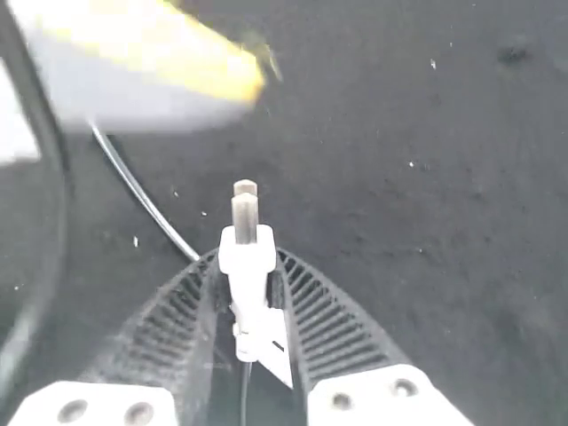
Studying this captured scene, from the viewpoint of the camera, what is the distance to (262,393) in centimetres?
16.7

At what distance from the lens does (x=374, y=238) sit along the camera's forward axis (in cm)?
19.1

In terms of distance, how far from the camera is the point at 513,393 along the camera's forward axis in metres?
0.179

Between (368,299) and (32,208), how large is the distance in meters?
0.154

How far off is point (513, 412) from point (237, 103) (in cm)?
19.0

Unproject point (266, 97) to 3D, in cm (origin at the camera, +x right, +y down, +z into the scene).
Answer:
(-0.7, -5.6, 20.6)

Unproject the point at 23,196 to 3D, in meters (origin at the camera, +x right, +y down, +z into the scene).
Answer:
(-0.113, -0.005, 0.178)

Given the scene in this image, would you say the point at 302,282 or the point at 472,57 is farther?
the point at 472,57

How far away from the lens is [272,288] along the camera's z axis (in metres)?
0.123

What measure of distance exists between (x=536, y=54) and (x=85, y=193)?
0.843 ft

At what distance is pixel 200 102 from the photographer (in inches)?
7.90

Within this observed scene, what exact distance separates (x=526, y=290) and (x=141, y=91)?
0.209 meters

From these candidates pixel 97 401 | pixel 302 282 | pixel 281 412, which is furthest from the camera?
pixel 281 412

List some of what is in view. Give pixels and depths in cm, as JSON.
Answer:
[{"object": "two-prong plug", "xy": [247, 294], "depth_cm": 11.9}]

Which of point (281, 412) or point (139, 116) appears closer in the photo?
point (281, 412)

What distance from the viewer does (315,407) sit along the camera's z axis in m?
0.073

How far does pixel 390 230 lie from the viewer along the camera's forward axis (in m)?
0.193

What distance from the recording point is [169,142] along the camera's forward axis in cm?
19.3
